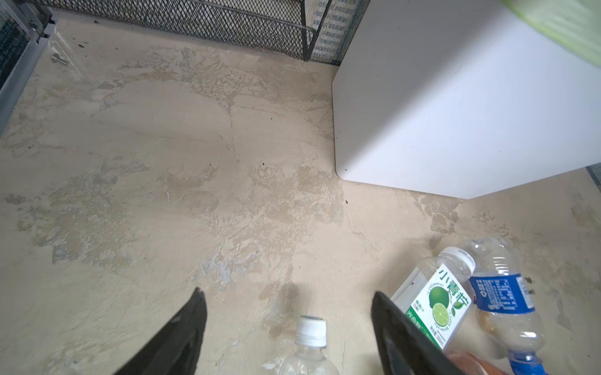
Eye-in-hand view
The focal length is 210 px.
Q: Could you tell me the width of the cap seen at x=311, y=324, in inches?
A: 1.1
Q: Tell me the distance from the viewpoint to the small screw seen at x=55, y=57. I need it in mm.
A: 291
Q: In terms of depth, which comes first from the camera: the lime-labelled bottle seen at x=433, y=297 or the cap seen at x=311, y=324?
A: cap
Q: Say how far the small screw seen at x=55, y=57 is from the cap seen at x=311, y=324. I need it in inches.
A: 18.2
